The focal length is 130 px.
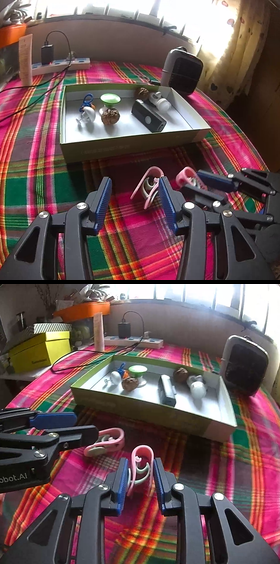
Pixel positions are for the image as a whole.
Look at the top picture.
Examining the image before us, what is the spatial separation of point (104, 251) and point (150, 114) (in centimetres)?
19.5

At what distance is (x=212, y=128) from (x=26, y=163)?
0.38 meters

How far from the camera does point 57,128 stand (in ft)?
0.58

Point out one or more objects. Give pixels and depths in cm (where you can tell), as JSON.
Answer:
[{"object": "cardboard box", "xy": [125, 146], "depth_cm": 16.0}, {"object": "walnut", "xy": [110, 116], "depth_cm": 18.8}, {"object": "woven plaid cloth", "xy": [16, 172]}]

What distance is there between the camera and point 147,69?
1.689 feet

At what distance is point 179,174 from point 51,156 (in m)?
0.16

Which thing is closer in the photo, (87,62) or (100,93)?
(100,93)

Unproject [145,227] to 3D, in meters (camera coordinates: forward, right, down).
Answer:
(0.117, 0.007, 0.091)

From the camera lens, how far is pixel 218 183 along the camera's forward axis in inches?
5.19

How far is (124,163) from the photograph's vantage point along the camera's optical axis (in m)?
0.17

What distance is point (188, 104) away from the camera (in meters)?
0.26

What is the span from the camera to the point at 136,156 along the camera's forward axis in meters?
0.18

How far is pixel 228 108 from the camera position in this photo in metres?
0.90

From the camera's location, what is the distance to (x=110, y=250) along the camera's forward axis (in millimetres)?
92

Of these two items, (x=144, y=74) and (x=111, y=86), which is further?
(x=144, y=74)

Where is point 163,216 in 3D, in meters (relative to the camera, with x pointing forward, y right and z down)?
(0.130, 0.027, 0.085)

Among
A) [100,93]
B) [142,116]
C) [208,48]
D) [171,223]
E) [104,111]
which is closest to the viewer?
[171,223]

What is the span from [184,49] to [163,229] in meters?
0.44
